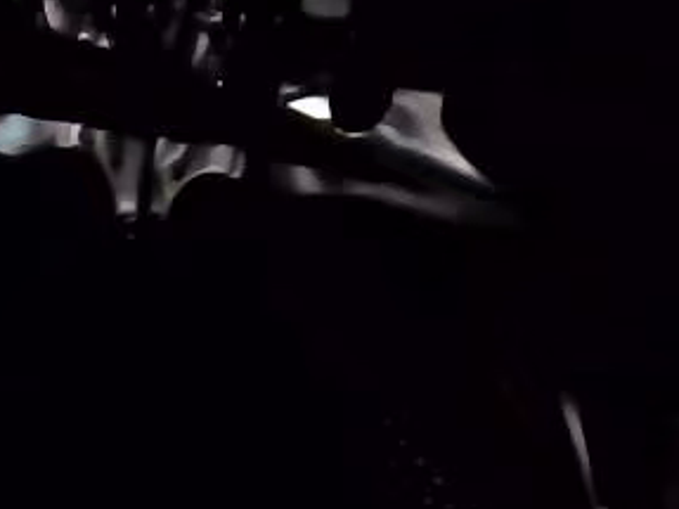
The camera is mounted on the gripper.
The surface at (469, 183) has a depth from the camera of 11.1 cm.
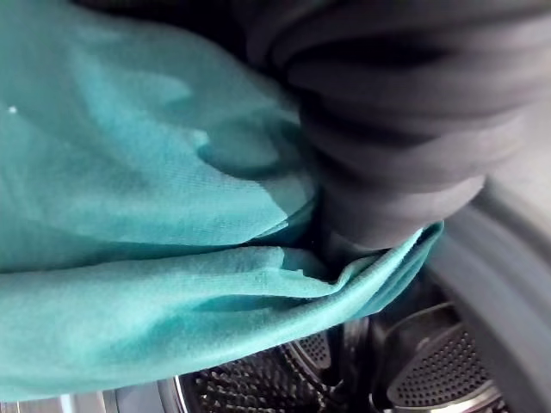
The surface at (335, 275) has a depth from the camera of 8.4 cm.
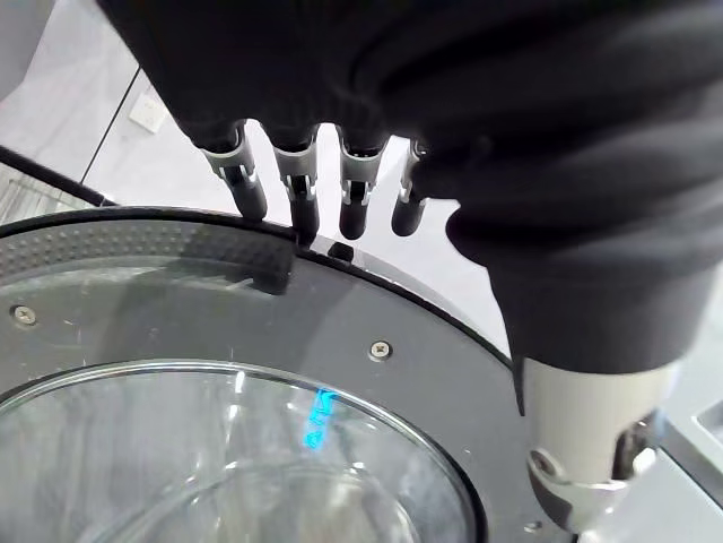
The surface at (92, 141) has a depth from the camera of 101.1 cm.
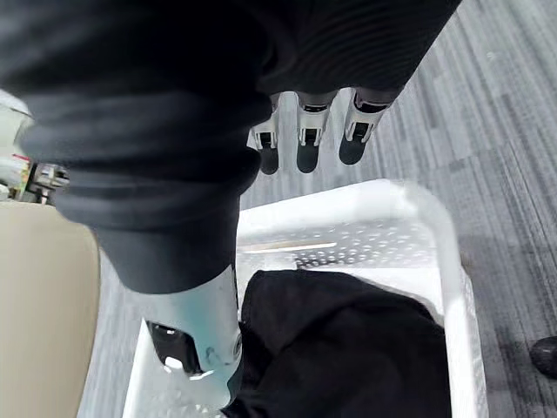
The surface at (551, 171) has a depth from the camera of 48.3 cm.
